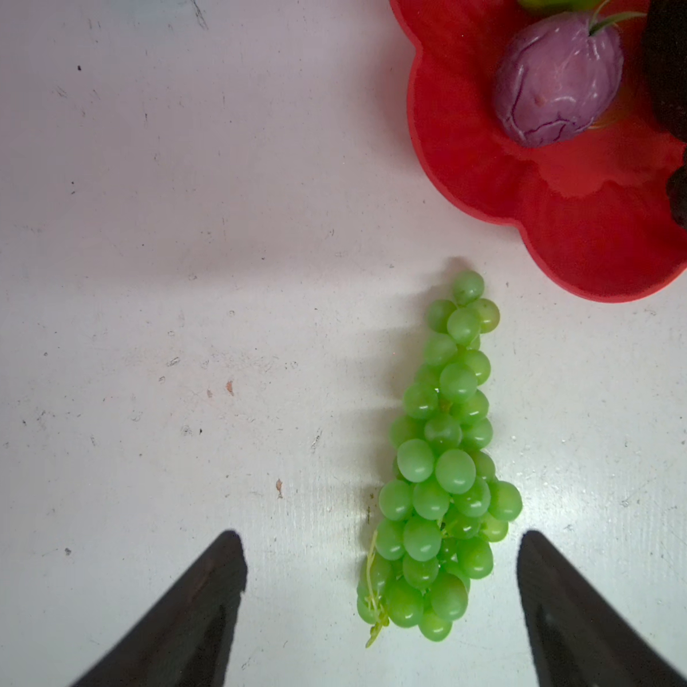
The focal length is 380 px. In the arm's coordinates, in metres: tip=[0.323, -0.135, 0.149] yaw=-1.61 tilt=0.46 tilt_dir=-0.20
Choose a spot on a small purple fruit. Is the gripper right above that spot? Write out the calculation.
Small purple fruit: at (555, 84)
Where the gripper would land: (359, 424)
Offset right in the image ≈ 0.090 m
Offset up in the image ≈ 0.161 m
Image right, in the arm's axes = (cos(yaw), sin(yaw)) = (cos(-1.61), sin(-1.61)) = (-0.039, -0.999)
Image up, in the arm's axes = (-sin(yaw), cos(yaw)) = (0.999, -0.039)
Move = offset right * image right + offset up * image up = 0.090 * (-0.039, -0.999) + 0.161 * (0.999, -0.039) = (0.157, -0.096) m
Target = tip + move = (0.323, -0.135) + (0.157, -0.096) = (0.480, -0.231) m
Distance to move = sqrt(0.157^2 + (-0.096)^2) = 0.184 m
Lined up (within 0.02 m)? 0.184 >= 0.02, so no
